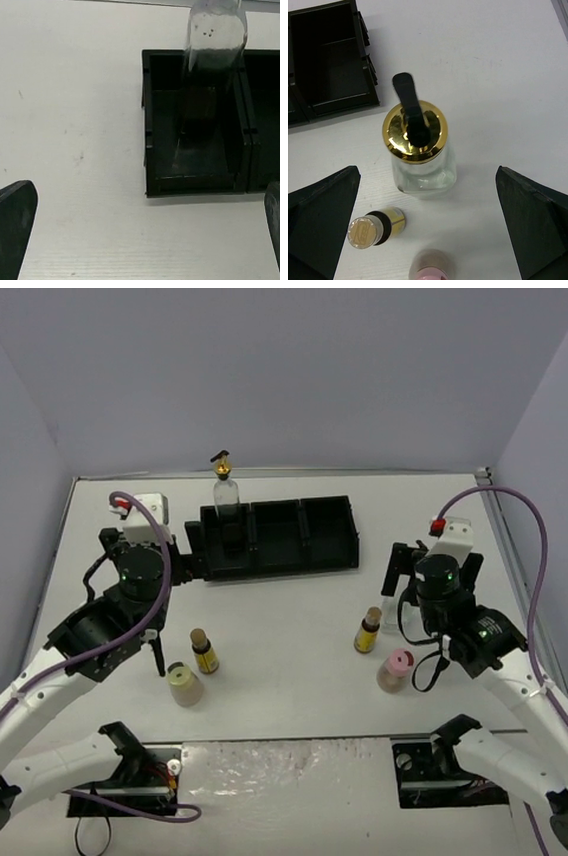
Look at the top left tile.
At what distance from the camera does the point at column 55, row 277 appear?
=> 43 centimetres
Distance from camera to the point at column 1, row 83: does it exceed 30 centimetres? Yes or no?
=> yes
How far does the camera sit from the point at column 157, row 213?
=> 47 centimetres
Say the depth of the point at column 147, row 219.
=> 47 centimetres
